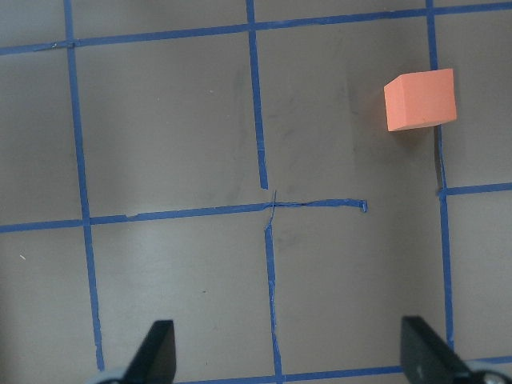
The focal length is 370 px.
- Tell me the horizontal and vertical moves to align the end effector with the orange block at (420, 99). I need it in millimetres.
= right by 175, then up by 138
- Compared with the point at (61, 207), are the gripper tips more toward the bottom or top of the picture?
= bottom
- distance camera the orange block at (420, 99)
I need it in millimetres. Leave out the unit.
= 433
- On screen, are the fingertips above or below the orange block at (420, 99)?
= below
